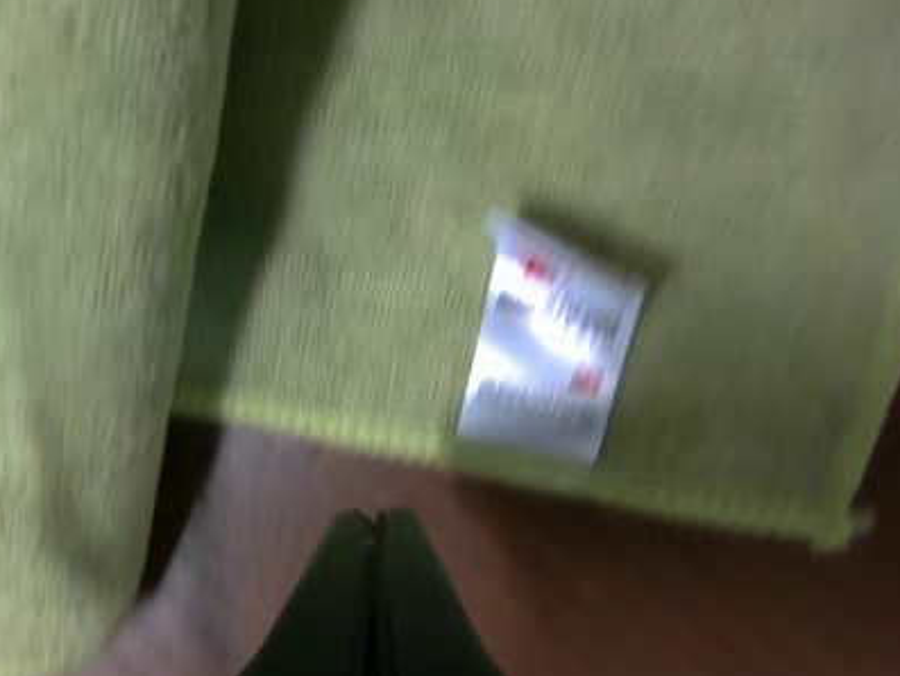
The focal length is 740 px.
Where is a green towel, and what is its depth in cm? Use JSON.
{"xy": [660, 69], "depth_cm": 10.3}
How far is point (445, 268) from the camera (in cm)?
11.0
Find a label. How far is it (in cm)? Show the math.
Position in the image: (561, 314)
Opposite edges: (530, 447), (568, 248)
Size in the image = √((568 − 530)² + (447 − 248)²) = 203 px
Real size ≈ 3.1 cm
Depth = focal length × real size / size in the image = 740 × 3.1 / 203 = 11.3 cm
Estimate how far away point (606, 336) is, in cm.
10.7
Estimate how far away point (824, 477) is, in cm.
10.7
